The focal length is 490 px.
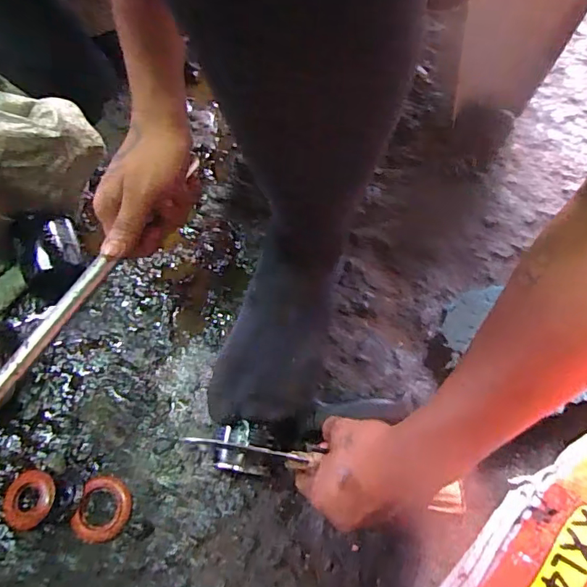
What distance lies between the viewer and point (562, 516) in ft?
1.04

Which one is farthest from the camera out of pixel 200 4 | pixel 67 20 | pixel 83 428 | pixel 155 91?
pixel 67 20

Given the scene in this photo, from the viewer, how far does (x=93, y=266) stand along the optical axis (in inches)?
14.56

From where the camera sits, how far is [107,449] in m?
0.48

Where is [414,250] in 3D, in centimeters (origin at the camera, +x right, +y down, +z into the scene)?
(14.2, -5.0, 56.8)

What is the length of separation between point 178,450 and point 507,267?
406 millimetres

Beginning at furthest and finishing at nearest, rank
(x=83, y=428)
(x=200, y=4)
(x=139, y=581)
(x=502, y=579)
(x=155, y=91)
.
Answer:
(x=83, y=428), (x=139, y=581), (x=155, y=91), (x=502, y=579), (x=200, y=4)

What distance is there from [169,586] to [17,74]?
55.8cm

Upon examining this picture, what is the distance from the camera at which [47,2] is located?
0.55m

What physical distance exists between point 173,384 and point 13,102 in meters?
0.33

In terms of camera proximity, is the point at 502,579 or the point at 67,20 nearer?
the point at 502,579

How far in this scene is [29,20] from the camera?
54.0 cm

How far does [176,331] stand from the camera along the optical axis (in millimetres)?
530

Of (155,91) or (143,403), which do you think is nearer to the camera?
(155,91)

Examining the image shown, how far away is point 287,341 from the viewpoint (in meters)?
0.45

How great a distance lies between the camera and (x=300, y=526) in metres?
0.46

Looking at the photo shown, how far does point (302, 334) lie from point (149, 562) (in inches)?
9.70

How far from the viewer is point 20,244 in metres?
0.51

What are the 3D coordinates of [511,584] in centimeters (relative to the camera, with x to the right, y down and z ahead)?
(13.5, 18.0, 30.9)

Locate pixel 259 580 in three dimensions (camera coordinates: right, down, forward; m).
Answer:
(-0.030, 0.255, 0.441)

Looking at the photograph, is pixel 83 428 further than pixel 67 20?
No

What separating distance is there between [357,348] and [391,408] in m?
0.08

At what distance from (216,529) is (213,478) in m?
0.04
